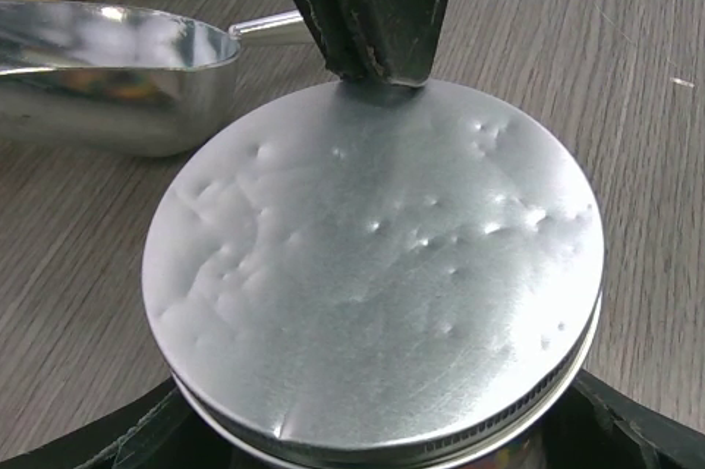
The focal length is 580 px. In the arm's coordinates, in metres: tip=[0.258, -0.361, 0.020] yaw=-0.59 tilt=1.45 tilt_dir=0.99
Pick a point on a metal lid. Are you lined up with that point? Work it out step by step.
Metal lid: at (373, 260)
Where the gripper would land, going straight down: (392, 371)
Error right in the picture ≈ 0.001 m
Error up in the picture ≈ -0.007 m (measured in the arm's xy plane; from this camera angle, the point appears above the landing spot)
Picture right, in the arm's axes = (cos(yaw), sin(yaw)) = (cos(-0.59), sin(-0.59)) = (0.831, -0.556)
Picture up, in the arm's axes = (-sin(yaw), cos(yaw)) = (0.556, 0.831)
Move = error right × picture right + error up × picture up = 0.001 × (0.831, -0.556) + (-0.007) × (0.556, 0.831) = (-0.003, -0.006) m
Target = tip + move = (0.258, -0.361) + (-0.003, -0.006) = (0.255, -0.367) m
Distance to move = √((-0.003)² + (-0.006)²) = 0.007 m
Lined up (within 0.02 m)? 0.007 < 0.02, so yes
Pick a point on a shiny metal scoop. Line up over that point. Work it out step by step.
Shiny metal scoop: at (135, 81)
Where the gripper would land, going straight down: (392, 371)
Error right in the picture ≈ -0.069 m
Error up in the picture ≈ 0.071 m
Picture right, in the arm's axes = (cos(yaw), sin(yaw)) = (cos(-0.59), sin(-0.59)) = (0.831, -0.556)
Picture up, in the arm's axes = (-sin(yaw), cos(yaw)) = (0.556, 0.831)
Move = error right × picture right + error up × picture up = -0.069 × (0.831, -0.556) + 0.071 × (0.556, 0.831) = (-0.018, 0.097) m
Target = tip + move = (0.258, -0.361) + (-0.018, 0.097) = (0.240, -0.264) m
Distance to move = √((-0.018)² + 0.097²) = 0.099 m
Lined up already (within 0.02 m)? 0.099 ≥ 0.02, so no
